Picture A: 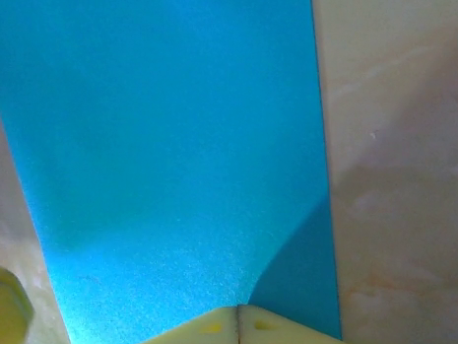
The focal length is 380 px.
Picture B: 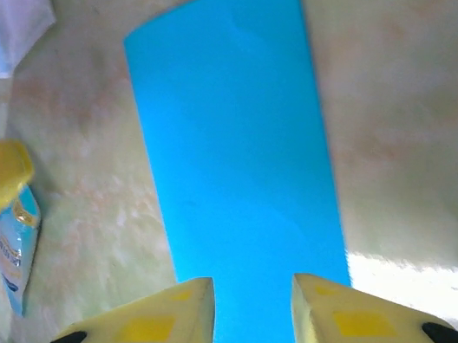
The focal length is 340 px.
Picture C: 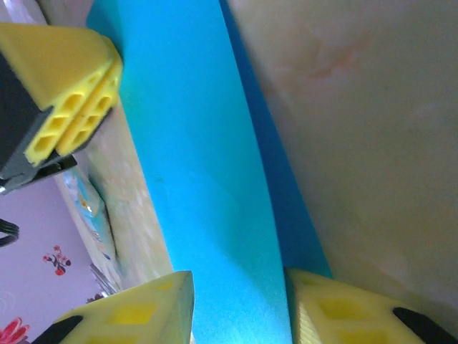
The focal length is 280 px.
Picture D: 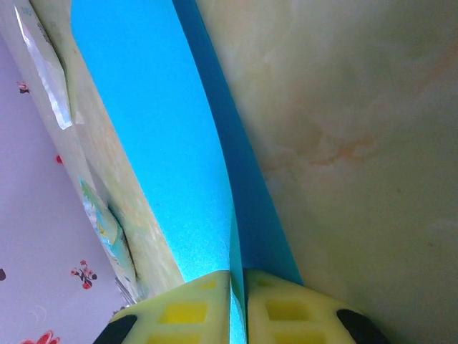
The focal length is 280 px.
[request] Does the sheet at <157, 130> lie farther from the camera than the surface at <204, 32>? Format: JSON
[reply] {"value": true}
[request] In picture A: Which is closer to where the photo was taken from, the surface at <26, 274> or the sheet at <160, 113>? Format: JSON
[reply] {"value": "sheet at <160, 113>"}
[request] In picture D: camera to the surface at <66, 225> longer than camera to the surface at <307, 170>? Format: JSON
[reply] {"value": true}
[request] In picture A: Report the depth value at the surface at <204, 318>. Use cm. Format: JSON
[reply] {"value_cm": 8.3}
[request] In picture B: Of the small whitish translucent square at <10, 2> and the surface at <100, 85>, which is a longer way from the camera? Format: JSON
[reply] {"value": "small whitish translucent square at <10, 2>"}
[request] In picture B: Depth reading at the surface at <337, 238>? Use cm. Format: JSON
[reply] {"value_cm": 13.3}
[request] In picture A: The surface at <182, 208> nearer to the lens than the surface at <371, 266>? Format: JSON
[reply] {"value": false}
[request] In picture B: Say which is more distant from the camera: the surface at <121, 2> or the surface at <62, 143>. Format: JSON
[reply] {"value": "surface at <62, 143>"}
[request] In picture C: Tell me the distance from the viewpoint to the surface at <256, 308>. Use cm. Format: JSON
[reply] {"value_cm": 11.6}
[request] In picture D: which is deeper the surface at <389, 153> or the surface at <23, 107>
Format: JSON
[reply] {"value": "surface at <23, 107>"}
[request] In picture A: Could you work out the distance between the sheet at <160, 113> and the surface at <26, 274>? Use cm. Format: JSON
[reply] {"value_cm": 10.3}
